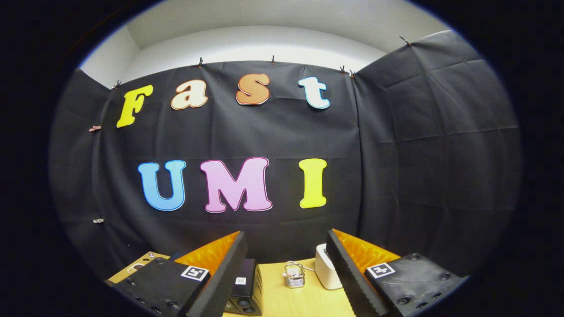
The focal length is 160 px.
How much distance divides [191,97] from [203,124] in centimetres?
23.9

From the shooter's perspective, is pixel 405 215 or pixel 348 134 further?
pixel 348 134

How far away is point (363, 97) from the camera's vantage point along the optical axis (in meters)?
1.02

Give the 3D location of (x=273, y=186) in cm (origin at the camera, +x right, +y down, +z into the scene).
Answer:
(-4.6, 16.4, 82.7)

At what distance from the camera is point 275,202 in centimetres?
81.4

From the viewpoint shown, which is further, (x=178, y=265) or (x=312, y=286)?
(x=312, y=286)

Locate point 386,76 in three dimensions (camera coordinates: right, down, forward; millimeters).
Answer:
(678, -633, 782)

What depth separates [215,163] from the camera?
790mm

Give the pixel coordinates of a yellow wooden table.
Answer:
(304, 309)

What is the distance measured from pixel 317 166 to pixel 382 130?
1.671ft

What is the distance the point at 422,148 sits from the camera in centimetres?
60.6

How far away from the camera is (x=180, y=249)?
2.192 ft

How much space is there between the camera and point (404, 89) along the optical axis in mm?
668

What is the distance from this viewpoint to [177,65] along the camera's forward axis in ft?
2.80

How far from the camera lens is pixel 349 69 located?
113.3 cm

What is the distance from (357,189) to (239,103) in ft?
3.06

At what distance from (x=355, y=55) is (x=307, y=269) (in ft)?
6.47
